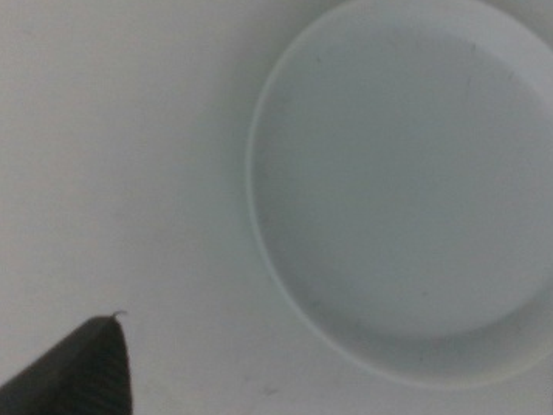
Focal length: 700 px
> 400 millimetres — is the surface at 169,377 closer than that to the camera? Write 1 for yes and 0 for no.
1
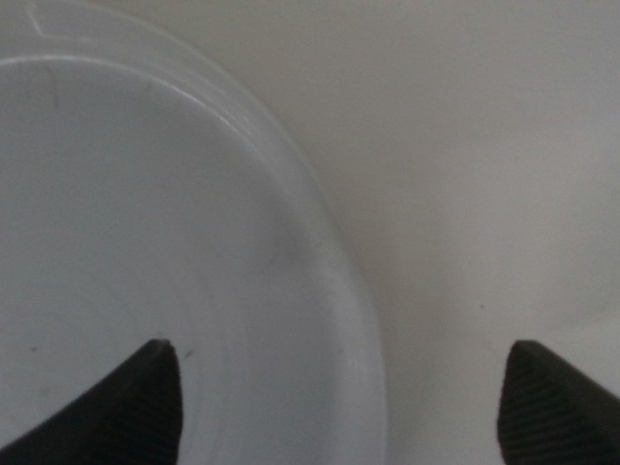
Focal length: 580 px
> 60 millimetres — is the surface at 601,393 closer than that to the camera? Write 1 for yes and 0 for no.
0
